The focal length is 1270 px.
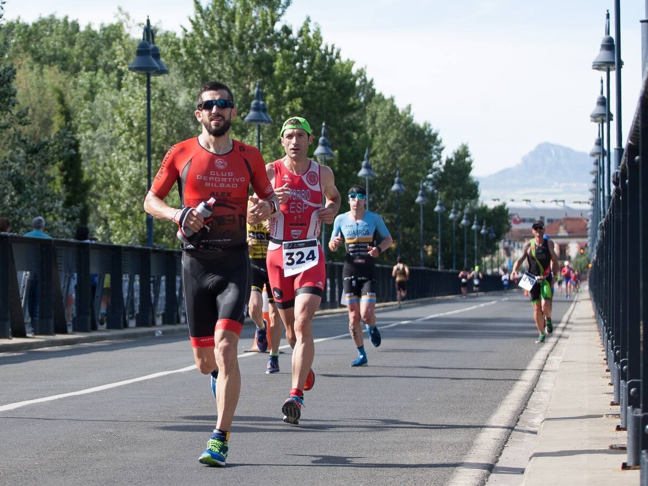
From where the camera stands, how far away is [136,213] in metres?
69.0

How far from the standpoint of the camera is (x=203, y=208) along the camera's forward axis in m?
6.92

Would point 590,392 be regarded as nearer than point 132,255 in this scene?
Yes

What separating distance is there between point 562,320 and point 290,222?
2349 cm

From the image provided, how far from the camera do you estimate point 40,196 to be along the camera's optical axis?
3751 cm

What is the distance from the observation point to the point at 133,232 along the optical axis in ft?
226

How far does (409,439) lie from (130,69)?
61.3 ft

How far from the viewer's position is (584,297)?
7616 cm

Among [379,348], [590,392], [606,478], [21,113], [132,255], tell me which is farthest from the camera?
[21,113]

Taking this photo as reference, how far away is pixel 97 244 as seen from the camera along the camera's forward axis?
2099 cm

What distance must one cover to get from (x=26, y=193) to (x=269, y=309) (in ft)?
82.3

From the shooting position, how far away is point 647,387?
5245 mm

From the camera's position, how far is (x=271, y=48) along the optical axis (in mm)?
73056

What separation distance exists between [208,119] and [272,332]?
219 inches

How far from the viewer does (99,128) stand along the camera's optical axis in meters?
77.0

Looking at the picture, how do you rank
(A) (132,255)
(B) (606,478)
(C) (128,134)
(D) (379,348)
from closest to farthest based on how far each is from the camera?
(B) (606,478), (D) (379,348), (A) (132,255), (C) (128,134)

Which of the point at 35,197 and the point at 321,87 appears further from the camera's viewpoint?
the point at 321,87

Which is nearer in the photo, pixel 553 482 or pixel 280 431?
pixel 553 482

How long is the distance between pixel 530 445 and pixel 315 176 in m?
2.98

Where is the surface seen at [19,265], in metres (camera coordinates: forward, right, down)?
(17.91, -4.29, 0.32)

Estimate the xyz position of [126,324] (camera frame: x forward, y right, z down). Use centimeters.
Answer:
(2287, -355, 146)

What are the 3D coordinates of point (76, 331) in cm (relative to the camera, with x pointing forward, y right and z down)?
(2065, -401, 143)

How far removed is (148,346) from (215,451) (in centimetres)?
1159
